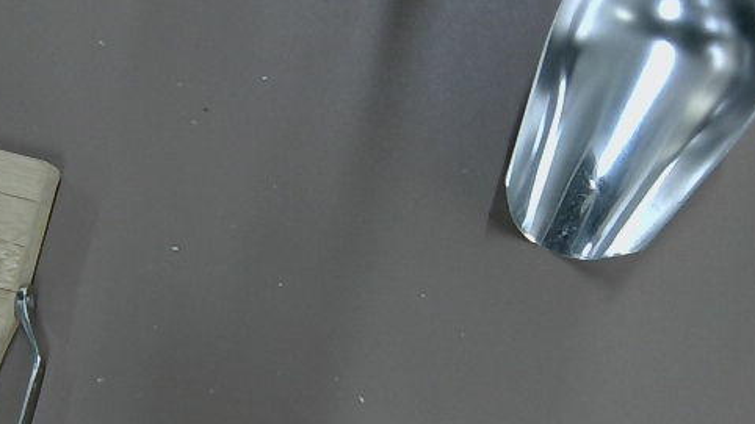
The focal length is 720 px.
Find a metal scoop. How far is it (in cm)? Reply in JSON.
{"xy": [666, 53], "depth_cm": 32.6}
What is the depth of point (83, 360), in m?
0.359
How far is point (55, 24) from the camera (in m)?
0.370
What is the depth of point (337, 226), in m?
0.355
